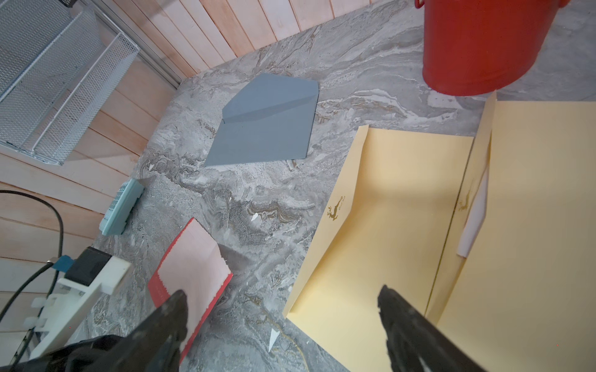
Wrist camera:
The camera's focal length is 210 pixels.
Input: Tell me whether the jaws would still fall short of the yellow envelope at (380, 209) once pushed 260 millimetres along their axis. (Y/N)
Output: N
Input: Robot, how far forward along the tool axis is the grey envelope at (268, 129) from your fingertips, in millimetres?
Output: 300 millimetres
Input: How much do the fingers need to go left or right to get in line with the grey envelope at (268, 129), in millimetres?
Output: left by 35 millimetres
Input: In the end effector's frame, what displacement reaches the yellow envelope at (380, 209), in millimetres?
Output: right by 95 millimetres; down by 30 millimetres; forward by 118 millimetres
